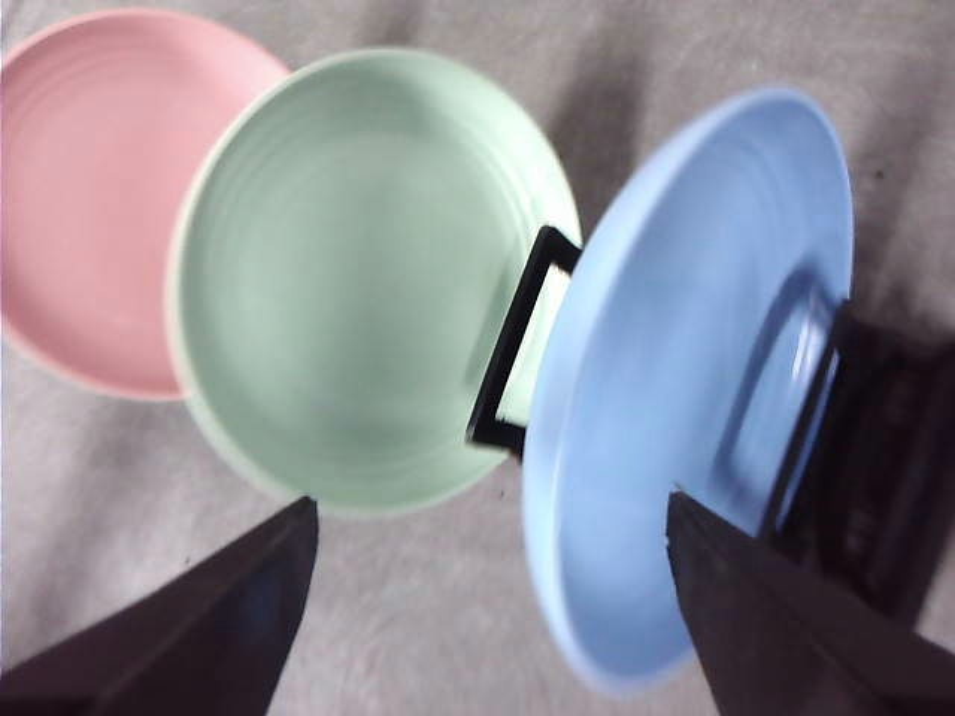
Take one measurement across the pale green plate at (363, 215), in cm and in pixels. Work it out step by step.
Real size ≈ 18.9 cm
Opposite edges: (288, 491), (437, 56)
Apparent size = √((437 - 288)² + (491 - 56)²) = 460 px
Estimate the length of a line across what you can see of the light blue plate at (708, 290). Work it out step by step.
Real size ≈ 16.9 cm
Opposite edges: (566, 656), (786, 90)
Apparent size = √((786 - 566)² + (656 - 90)²) = 607 px
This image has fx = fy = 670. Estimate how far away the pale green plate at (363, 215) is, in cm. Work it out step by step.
Distance from the camera = focal length × real size / apparent size = 670 × 18.9 / 460 = 27.5 cm
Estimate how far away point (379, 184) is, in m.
0.302
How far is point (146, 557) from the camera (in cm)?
45.7
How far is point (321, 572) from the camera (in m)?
0.401
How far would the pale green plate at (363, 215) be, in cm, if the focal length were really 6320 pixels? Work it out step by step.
Distance from the camera = focal length × real size / apparent size = 6320 × 18.9 / 460 = 259.7 cm
